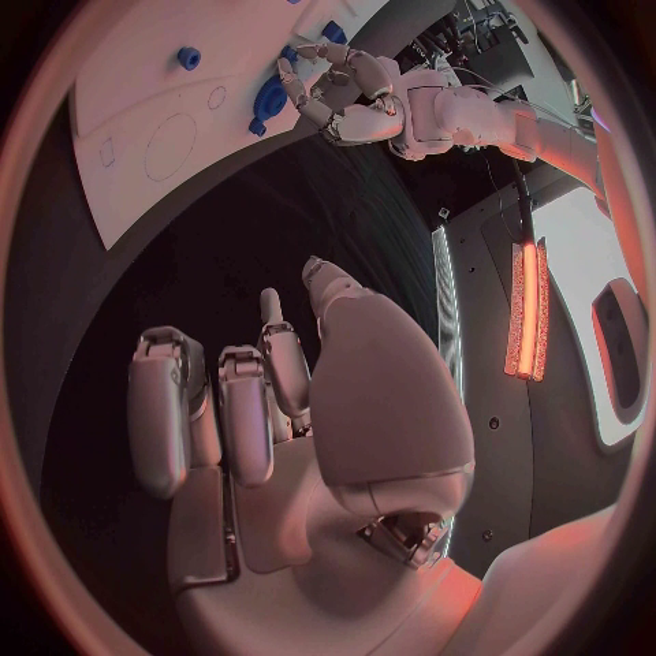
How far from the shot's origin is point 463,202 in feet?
7.742

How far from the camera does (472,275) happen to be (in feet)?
6.254

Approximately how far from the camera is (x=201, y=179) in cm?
21.1

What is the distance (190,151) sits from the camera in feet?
0.459

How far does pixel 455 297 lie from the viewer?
6.608 feet

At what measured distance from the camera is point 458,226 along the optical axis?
2437 millimetres

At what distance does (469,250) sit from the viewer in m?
2.079
